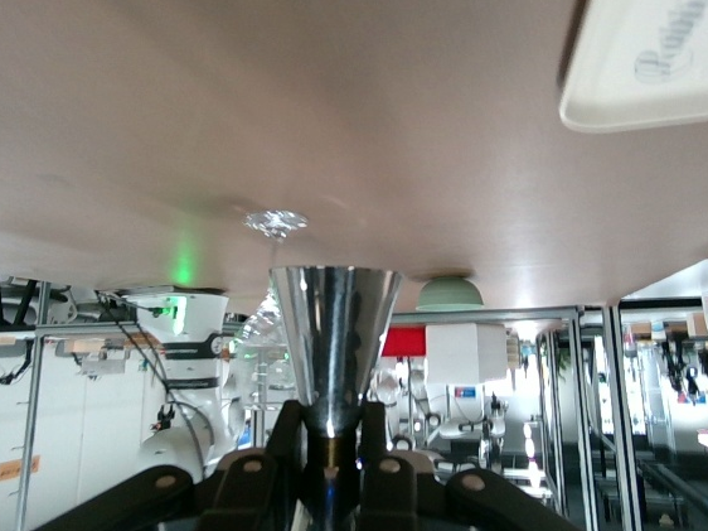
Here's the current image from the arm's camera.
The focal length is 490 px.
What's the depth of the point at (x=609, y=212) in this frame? 20in
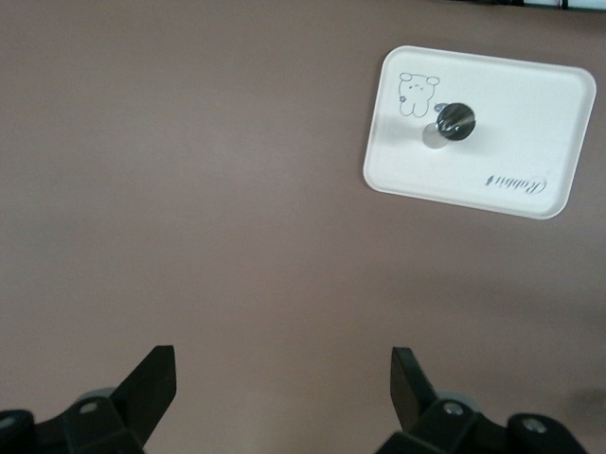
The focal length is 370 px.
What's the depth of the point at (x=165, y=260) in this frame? 25in
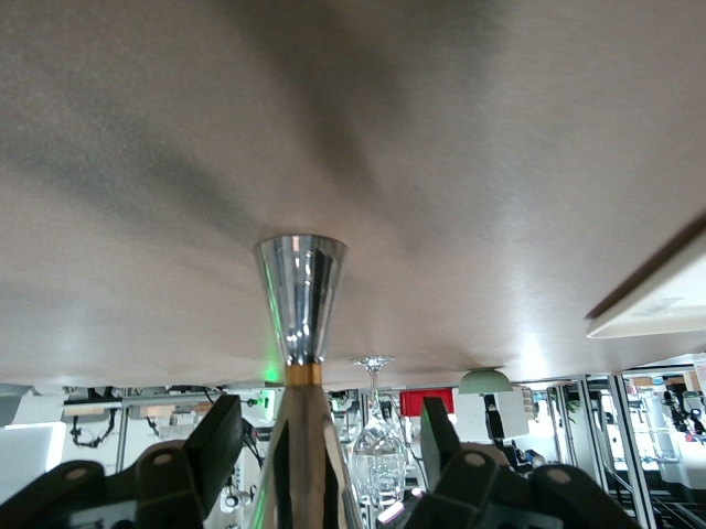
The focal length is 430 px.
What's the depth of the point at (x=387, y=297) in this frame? 11in
